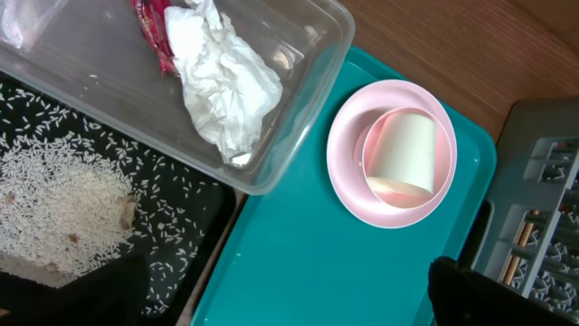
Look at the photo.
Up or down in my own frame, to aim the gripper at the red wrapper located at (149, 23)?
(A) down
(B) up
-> (B)
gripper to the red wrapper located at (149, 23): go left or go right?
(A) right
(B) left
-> (B)
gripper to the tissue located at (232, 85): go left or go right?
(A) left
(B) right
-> (A)
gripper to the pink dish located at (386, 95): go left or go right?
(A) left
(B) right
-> (B)
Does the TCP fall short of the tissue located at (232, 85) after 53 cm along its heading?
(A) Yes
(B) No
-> (B)
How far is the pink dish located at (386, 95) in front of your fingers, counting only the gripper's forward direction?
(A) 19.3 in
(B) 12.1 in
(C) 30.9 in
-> (B)
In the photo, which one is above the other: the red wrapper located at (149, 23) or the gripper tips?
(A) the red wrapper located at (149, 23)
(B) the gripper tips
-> (A)
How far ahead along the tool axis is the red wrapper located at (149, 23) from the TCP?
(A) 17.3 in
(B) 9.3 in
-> (B)
